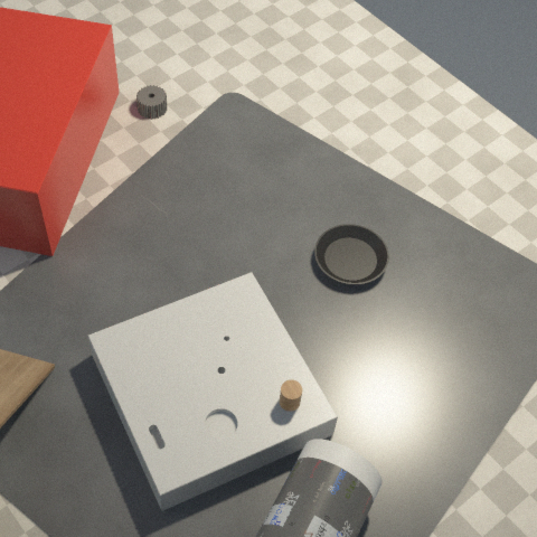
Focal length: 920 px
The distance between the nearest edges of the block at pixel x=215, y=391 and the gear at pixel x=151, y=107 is 21.0 cm.
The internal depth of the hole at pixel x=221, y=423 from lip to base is 0.4 cm.
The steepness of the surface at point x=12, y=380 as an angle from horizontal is 33 degrees.
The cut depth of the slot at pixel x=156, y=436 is 0.7 cm.
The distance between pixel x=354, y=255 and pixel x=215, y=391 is 18.2 cm.
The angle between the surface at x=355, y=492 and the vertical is 54 degrees.
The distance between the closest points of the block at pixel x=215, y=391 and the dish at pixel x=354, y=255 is 5.9 cm.
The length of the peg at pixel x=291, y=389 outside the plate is 1.9 cm.
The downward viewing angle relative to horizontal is 55 degrees.
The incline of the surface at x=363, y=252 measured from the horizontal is 0 degrees.
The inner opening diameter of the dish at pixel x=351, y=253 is 5.8 cm.
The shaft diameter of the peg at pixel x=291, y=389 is 1.5 cm.
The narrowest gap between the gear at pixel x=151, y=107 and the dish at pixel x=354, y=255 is 19.9 cm.
